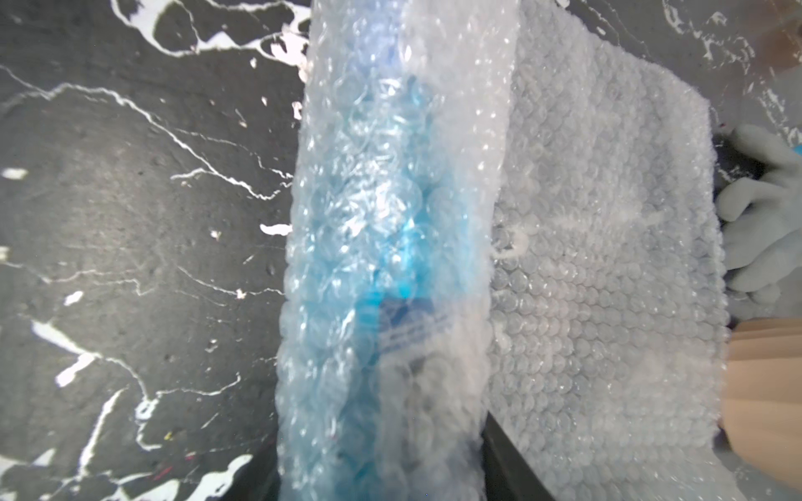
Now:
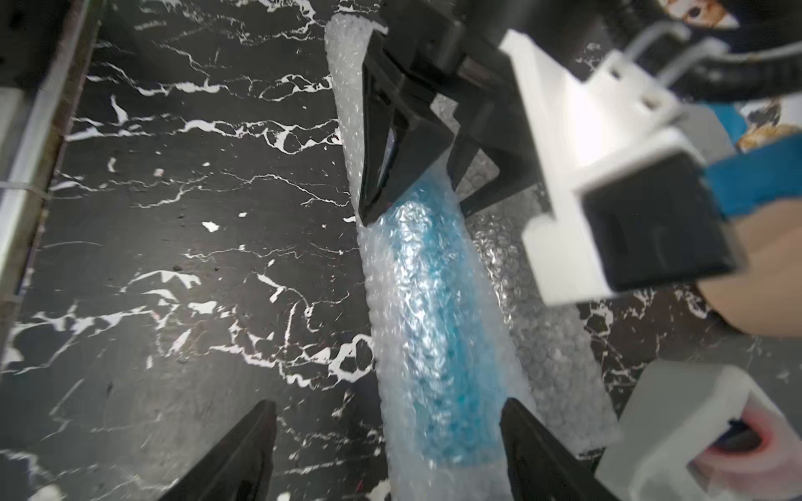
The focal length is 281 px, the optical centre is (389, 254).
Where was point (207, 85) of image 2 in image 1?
out of view
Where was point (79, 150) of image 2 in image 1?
out of view
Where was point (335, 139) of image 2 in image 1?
[278, 49]
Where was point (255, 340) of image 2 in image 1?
out of view
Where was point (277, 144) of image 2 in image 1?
[139, 21]
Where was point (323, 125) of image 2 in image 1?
[258, 8]
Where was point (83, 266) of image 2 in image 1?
out of view
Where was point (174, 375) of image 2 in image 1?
out of view
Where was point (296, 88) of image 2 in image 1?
out of view
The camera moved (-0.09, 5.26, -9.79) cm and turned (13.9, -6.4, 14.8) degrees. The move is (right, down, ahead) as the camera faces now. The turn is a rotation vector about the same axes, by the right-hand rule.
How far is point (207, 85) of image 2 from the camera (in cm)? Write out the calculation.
Match in image 1: out of view, so can't triangulate
Estimated depth ≈ 22.0 cm
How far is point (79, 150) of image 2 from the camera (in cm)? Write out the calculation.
Match in image 1: out of view, so can't triangulate
Estimated depth ≈ 18.4 cm
